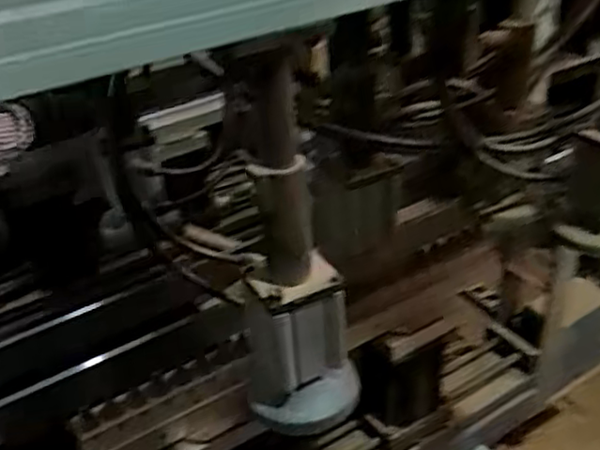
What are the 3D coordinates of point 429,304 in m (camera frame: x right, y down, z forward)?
(0.199, 0.123, 1.021)

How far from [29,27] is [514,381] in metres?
1.155

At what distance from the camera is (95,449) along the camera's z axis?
79.5 centimetres

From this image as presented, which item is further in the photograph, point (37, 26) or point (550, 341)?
point (550, 341)

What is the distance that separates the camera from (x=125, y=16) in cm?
35.7

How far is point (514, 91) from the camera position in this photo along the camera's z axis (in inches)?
30.85

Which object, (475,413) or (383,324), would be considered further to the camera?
(475,413)

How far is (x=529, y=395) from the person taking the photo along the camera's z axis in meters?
1.341

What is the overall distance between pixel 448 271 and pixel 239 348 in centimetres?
36.9

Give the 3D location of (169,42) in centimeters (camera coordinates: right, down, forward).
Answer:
(-7.4, -10.3, 38.0)

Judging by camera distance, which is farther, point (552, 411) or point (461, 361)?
point (552, 411)

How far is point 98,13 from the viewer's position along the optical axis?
0.347 metres

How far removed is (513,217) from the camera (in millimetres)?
825

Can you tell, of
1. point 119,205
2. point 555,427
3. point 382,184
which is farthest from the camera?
point 555,427

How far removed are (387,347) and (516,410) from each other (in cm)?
49.5

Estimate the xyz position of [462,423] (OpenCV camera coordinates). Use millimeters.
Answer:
(305, 372, 1241)

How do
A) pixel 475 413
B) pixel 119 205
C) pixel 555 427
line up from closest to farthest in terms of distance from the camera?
pixel 119 205 < pixel 475 413 < pixel 555 427

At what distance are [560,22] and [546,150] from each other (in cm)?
19.4

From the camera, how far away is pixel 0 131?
1179 millimetres

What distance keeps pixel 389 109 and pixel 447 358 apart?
0.728 metres

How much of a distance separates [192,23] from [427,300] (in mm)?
728

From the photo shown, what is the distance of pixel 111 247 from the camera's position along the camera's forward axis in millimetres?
860

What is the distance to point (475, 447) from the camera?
128.1 cm
